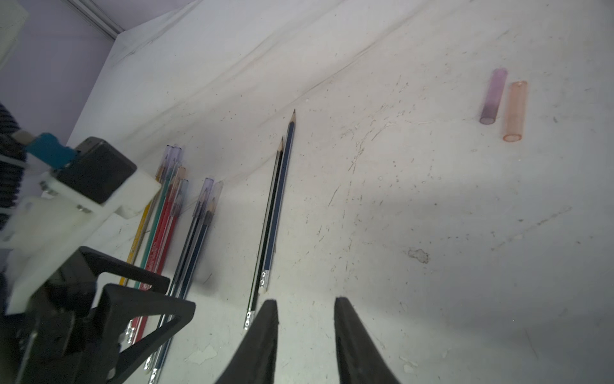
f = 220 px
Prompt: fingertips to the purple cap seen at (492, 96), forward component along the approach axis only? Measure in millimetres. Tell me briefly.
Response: 132 mm along the approach axis.

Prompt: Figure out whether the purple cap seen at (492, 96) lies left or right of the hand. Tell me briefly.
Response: It's right for the purple cap seen at (492, 96).

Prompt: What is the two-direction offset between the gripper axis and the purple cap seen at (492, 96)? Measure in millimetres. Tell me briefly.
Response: Go 158 mm to the right and 71 mm up.

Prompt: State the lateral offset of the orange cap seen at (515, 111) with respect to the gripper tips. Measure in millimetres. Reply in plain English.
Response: 167 mm to the right to line up with the orange cap seen at (515, 111).

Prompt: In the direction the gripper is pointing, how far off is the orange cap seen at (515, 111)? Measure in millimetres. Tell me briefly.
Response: Looks like 116 mm.

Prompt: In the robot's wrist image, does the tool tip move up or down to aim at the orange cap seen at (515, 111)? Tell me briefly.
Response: Shift up.

